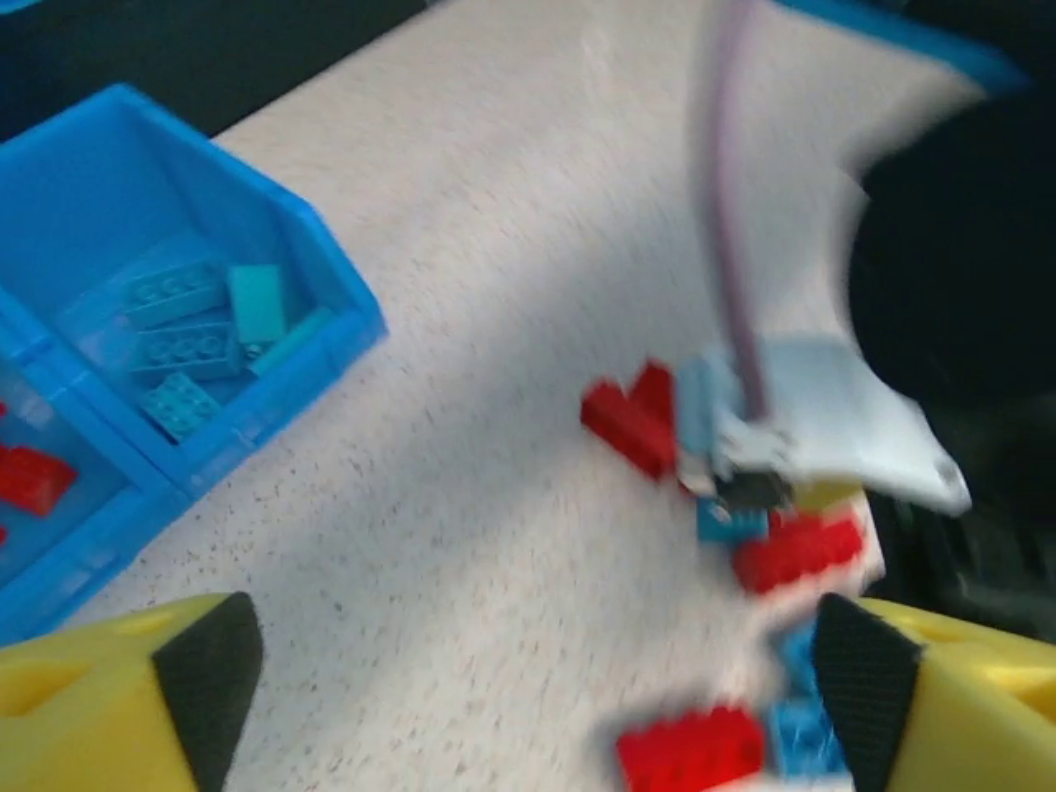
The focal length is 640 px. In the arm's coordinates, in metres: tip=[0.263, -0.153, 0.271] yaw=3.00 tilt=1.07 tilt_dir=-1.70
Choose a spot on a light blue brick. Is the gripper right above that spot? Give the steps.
Light blue brick: pixel (258, 296)
Where the gripper would land: (547, 769)
Offset right in the image ≈ -0.188 m
Offset up in the image ≈ 0.263 m
Image right, in the arm's axes = (cos(yaw), sin(yaw)) = (cos(3.00), sin(3.00)) = (-0.990, 0.141)
Image up, in the arm's axes = (-sin(yaw), cos(yaw)) = (-0.141, -0.990)
Move = offset right × image right + offset up × image up = -0.188 × (-0.990, 0.141) + 0.263 × (-0.141, -0.990) = (0.149, -0.287) m
Target = tip + move = (0.263, -0.153) + (0.149, -0.287) = (0.412, -0.440) m
Length of the move = √(0.149² + (-0.287)²) = 0.323 m
Lined up (within 0.02 m)? 0.323 ≥ 0.02, so no
